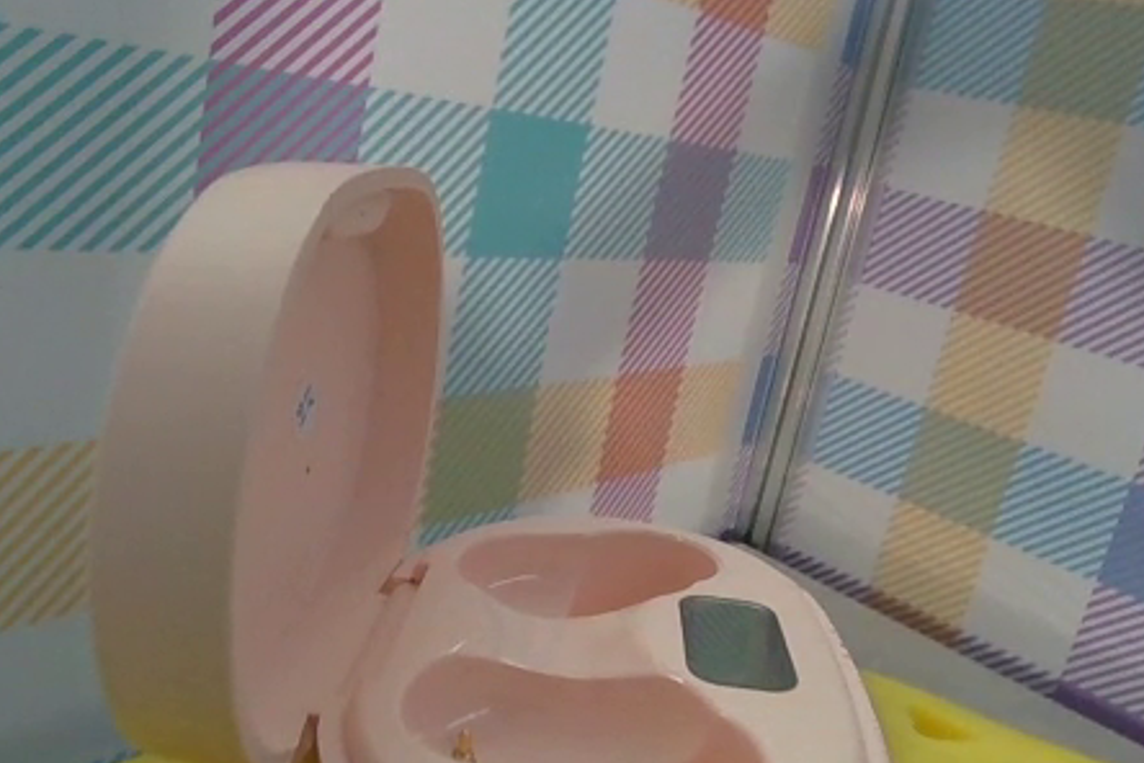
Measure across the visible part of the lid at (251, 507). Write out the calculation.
Actual span ~ 3.9 cm
Opposite edges: (205, 761), (314, 165)
Apparent span = sqrt((314 - 205)**2 + (761 - 165)**2) = 606 px
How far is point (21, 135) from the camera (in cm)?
39.8
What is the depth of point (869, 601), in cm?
93.7
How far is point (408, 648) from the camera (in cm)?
7.6
